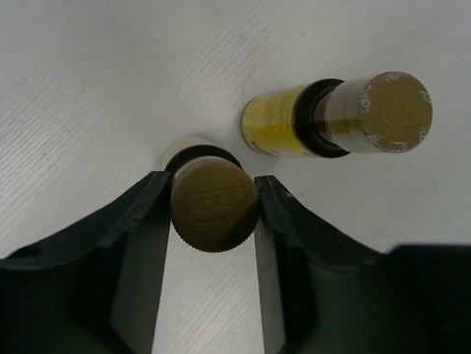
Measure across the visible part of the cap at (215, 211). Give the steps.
Real size ≈ 3.0 cm
Endpoints: (215, 156), (215, 251)
Size in pixels = 251 - 156 = 95 px
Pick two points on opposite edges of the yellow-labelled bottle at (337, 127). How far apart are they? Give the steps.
Real size ≈ 3.3 cm
Endpoints: (334, 79), (339, 155)
Size in pixels = √((339 - 334)² + (155 - 79)²) = 76 px
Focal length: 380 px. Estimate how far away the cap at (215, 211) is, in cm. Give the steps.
Depth = focal length × real size / size in pixels = 380 × 3.0 / 95 = 12.0 cm
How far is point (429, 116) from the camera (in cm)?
12.7
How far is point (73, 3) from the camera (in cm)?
24.6
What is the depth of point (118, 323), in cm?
7.9
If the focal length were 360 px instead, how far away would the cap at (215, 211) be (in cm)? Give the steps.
Depth = focal length × real size / size in pixels = 360 × 3.0 / 95 = 11.4 cm
